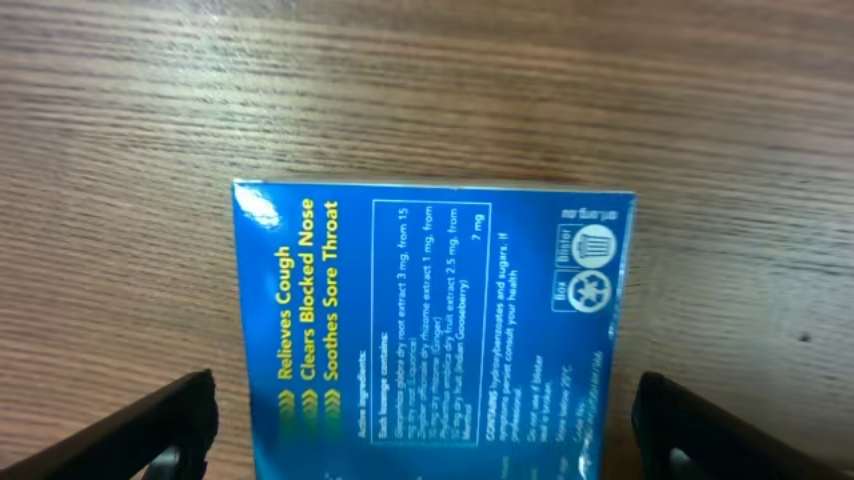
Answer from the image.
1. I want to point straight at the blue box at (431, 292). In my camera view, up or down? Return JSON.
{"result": "up"}
